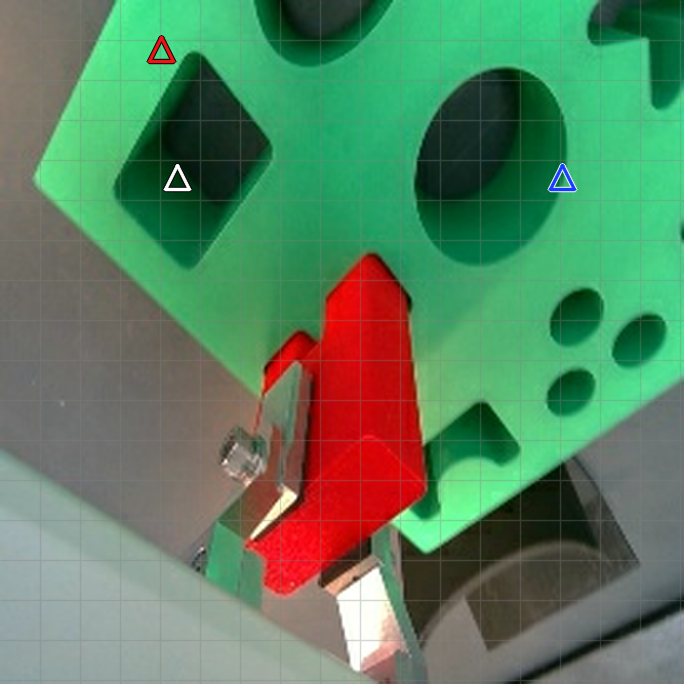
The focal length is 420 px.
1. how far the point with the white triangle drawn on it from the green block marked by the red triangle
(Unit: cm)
6.2 cm or so.
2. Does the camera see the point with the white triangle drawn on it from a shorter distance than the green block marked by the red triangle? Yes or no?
no
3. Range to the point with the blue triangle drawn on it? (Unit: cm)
14.6 cm.
